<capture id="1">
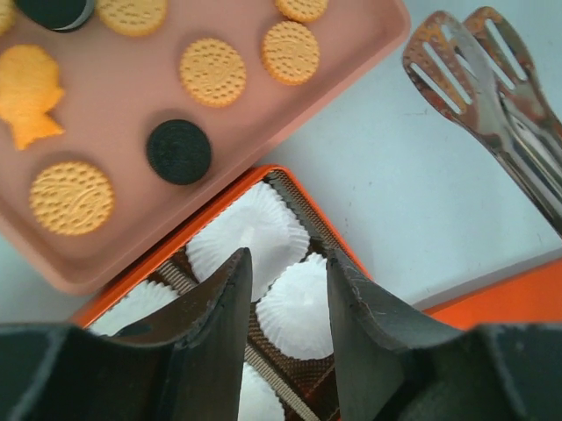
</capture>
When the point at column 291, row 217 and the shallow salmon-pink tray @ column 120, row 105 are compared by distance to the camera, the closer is the shallow salmon-pink tray @ column 120, row 105.
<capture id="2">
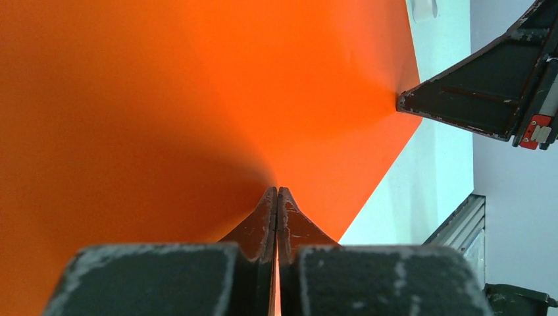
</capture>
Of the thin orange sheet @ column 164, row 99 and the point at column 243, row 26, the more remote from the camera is the point at column 243, row 26.
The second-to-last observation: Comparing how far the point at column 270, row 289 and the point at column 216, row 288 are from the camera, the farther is the point at column 270, row 289.
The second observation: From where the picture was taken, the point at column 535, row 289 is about 618 mm away.
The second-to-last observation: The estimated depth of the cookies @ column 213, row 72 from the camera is 275 mm.
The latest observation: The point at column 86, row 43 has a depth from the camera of 95 mm.
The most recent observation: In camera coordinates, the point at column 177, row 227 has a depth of 120 mm.
